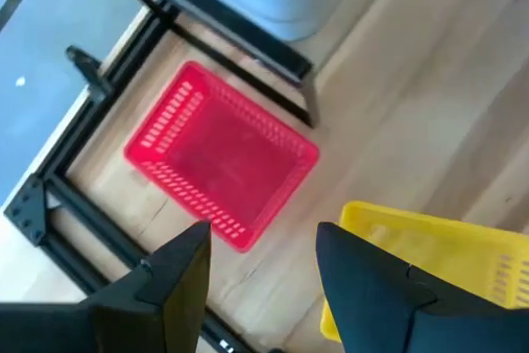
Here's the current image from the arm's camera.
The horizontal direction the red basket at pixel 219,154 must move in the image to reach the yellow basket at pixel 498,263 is right.
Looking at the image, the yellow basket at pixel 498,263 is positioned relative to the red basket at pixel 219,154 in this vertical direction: down.
